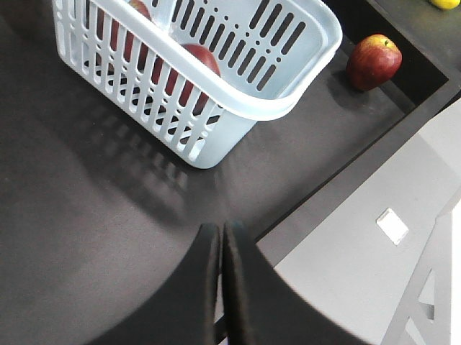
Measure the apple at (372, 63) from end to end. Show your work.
True size ≈ 7.1 cm
Edge pixels: (355, 46), (388, 79)
Size in pixels = √((388 - 355)² + (79 - 46)²) = 47 px
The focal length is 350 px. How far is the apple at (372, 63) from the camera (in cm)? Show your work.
Distance from the camera = focal length · true size / size in pixels = 350 · 7.1 / 47 = 52.9 cm
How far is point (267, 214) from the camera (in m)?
0.397
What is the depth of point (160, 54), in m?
0.271
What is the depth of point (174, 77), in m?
0.329
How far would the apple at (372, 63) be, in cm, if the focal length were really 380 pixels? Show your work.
Distance from the camera = focal length · true size / size in pixels = 380 · 7.1 / 47 = 57.4 cm
